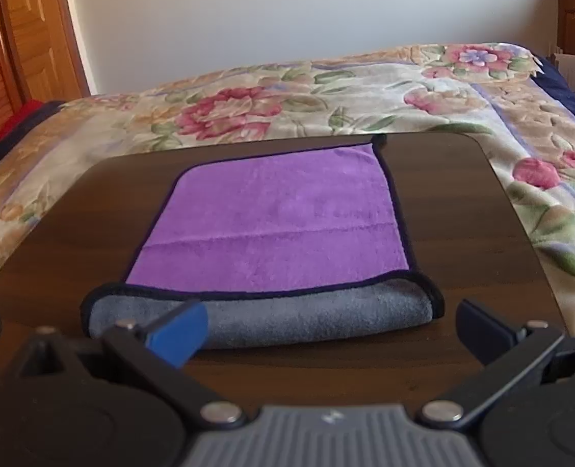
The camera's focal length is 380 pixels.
> By what amount is the point at [420, 183] deeper than the point at [345, 269]?
8.8 centimeters
> Check whether the distance from the camera to the point at [486, 347] is below 20 centimeters. Write 1 for yes and 0 for no.
1
> What's the depth of the point at [106, 1] in this frame?
152.7 centimeters
> Estimate the distance between the camera and the point at [547, 198].
35.2 centimeters
> Give me the depth of the point at [354, 379].
24.4 centimeters
> Report the depth value at the point at [239, 138].
64.9 centimeters
> Estimate the true distance between the point at [345, 269] and the point at [239, 138].
40.3 centimeters
> Length of the straight line joining the point at [420, 183] and the point at [486, 347]?
34.1 centimeters
